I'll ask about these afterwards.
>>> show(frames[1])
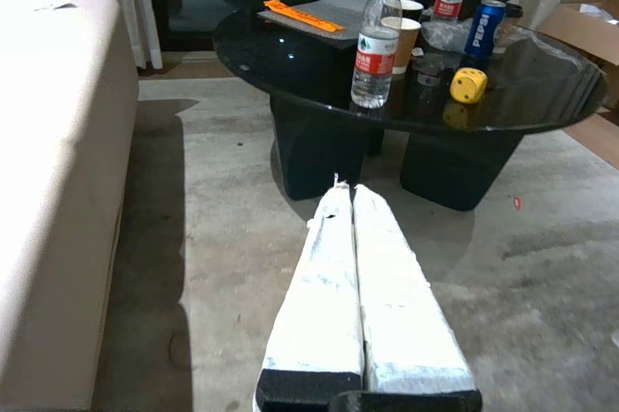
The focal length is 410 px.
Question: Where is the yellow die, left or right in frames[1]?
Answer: Right.

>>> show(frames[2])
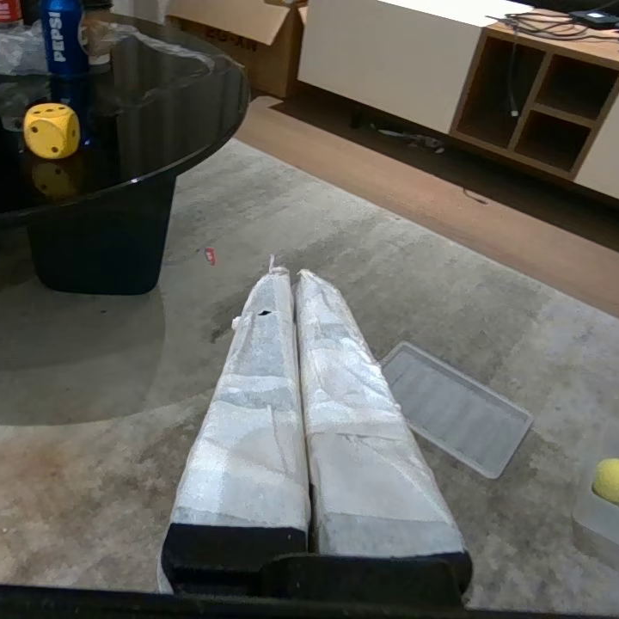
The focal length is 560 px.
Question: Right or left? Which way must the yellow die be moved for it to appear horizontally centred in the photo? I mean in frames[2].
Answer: Right.

